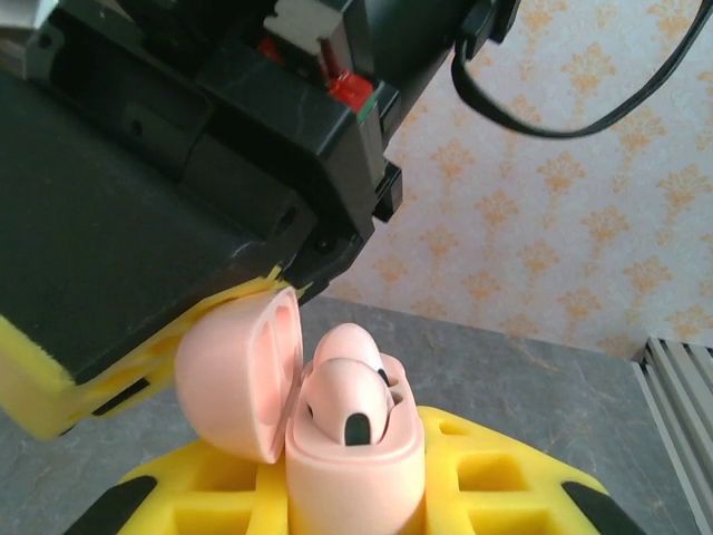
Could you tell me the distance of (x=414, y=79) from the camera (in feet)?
0.317

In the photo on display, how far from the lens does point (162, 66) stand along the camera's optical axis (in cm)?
7.5

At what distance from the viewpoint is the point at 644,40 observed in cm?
48.4

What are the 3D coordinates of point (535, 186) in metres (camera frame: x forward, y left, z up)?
(0.584, -0.246, 0.109)

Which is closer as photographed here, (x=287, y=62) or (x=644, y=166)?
(x=287, y=62)

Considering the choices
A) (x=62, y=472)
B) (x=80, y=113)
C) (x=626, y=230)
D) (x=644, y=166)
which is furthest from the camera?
(x=626, y=230)

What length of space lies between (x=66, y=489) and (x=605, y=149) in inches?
26.79

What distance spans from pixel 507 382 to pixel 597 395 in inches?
4.15

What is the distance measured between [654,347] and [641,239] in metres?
0.160

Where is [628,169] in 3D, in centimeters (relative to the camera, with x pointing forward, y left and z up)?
(54.3, -34.7, 12.3)

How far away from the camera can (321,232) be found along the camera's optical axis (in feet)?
0.363

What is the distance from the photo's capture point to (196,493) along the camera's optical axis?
5.9 cm

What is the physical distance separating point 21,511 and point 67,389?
16.31 inches

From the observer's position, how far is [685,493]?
16.03 inches

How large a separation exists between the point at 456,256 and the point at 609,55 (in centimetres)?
31.2

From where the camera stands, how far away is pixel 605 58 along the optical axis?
0.501 meters

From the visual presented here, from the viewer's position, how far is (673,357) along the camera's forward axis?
588mm

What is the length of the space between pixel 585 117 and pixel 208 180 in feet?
1.906

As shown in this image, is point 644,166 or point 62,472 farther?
point 644,166

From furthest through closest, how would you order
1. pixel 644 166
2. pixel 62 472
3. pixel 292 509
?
pixel 644 166, pixel 62 472, pixel 292 509

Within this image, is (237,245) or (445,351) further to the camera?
(445,351)

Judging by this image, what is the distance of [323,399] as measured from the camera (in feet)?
0.200

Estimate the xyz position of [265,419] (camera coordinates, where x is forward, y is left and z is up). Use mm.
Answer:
(61, 12, -21)
